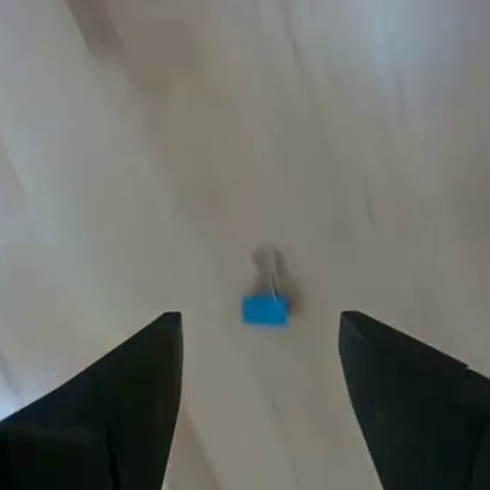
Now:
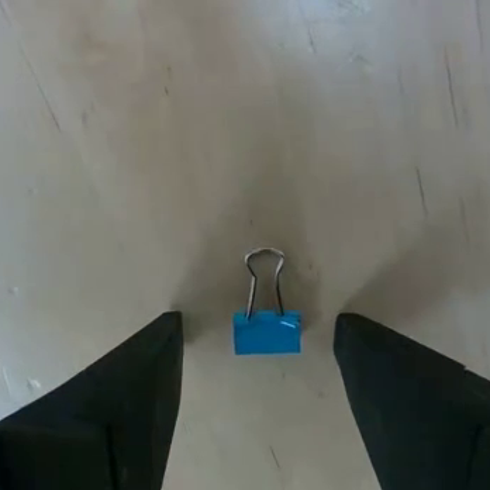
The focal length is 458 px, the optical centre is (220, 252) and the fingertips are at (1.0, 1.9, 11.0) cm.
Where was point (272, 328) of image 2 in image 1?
[269, 301]
